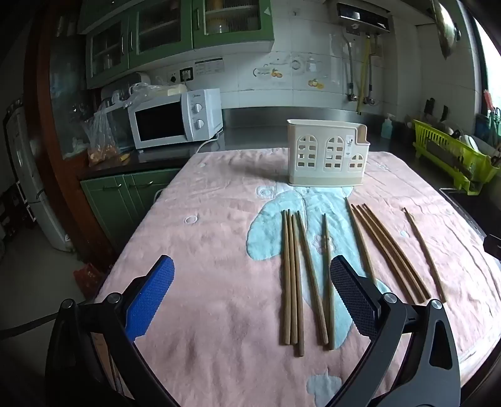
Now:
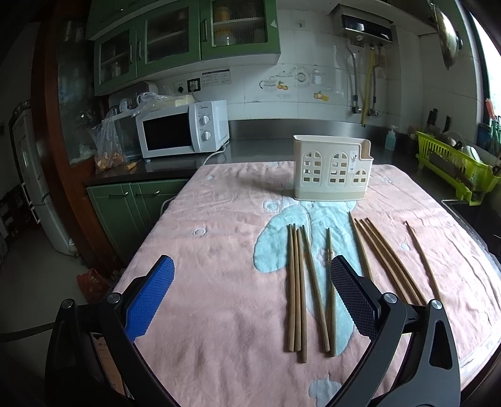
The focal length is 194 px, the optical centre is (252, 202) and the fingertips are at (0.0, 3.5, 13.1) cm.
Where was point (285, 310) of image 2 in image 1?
[280, 300]
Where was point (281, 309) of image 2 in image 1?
[276, 299]
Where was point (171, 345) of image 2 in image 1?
[162, 338]
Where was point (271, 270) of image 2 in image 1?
[265, 258]
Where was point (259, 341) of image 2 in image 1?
[253, 333]
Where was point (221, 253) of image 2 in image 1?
[213, 241]
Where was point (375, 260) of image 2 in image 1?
[374, 247]
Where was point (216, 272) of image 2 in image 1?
[208, 260]
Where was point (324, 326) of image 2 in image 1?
[322, 317]
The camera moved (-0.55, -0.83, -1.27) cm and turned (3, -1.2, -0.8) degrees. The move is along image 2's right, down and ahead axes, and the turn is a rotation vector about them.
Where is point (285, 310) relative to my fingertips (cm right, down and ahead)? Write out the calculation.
In image 1: (280, 300)
Lens distortion: too large to triangulate
Depth ≈ 21.6 cm
Right of the camera ≈ 4.2 cm
Down from the camera ≈ 13.8 cm
From the fingertips = (right, down, depth) − fingertips = (4.2, 13.8, 21.6) − (0.0, 3.5, 13.1) = (4.2, 10.3, 8.5) cm
Would the fingertips close on that exact spot? no
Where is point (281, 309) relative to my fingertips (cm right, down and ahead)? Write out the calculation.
In image 1: (276, 299)
Lens distortion: too large to triangulate
Depth ≈ 21.7 cm
Right of the camera ≈ 3.7 cm
Down from the camera ≈ 13.6 cm
From the fingertips = (right, down, depth) − fingertips = (3.7, 13.6, 21.7) − (0.0, 3.5, 13.1) = (3.7, 10.1, 8.6) cm
Would the fingertips close on that exact spot? no
